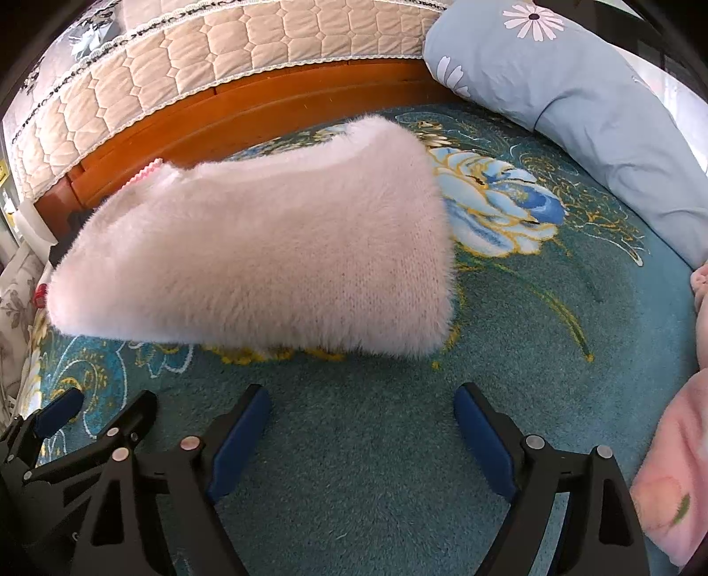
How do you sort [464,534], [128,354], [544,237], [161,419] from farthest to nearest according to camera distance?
1. [544,237]
2. [128,354]
3. [161,419]
4. [464,534]

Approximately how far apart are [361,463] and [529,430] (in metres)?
0.079

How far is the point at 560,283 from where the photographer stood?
0.149 meters

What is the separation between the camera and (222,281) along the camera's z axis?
0.107 metres

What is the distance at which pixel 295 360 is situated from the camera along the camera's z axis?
13.7 cm

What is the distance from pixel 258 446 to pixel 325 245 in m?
0.096

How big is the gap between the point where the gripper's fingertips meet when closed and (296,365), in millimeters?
35

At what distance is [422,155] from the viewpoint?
0.500 feet

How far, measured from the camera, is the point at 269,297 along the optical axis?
108mm

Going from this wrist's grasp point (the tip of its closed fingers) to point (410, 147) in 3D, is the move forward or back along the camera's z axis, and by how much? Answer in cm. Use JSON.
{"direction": "forward", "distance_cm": 2.9}

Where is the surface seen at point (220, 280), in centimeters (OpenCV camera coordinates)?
(-6.0, -1.3, 10.7)

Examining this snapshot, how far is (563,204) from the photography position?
211 mm

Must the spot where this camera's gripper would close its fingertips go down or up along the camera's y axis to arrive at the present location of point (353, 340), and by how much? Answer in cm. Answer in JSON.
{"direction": "up", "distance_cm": 2.4}

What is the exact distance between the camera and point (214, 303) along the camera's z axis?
107mm

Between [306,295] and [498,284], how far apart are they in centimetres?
11.8

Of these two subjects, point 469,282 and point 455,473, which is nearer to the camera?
point 455,473

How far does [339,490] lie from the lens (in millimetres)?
96

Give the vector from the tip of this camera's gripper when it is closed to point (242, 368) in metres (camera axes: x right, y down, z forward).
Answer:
(-0.064, -0.006, 0.007)

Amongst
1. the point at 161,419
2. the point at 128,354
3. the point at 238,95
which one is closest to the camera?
the point at 161,419

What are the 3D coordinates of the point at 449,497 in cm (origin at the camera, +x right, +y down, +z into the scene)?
(3.7, 7.6, 8.9)

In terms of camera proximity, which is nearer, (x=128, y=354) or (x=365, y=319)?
(x=365, y=319)

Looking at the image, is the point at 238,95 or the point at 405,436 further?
the point at 238,95

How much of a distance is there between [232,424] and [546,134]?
21.42 inches

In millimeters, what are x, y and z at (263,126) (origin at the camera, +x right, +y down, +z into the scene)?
(-165, -317, 367)

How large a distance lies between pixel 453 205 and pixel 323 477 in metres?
0.217

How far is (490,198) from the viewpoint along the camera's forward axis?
217 millimetres

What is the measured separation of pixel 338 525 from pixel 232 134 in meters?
0.502
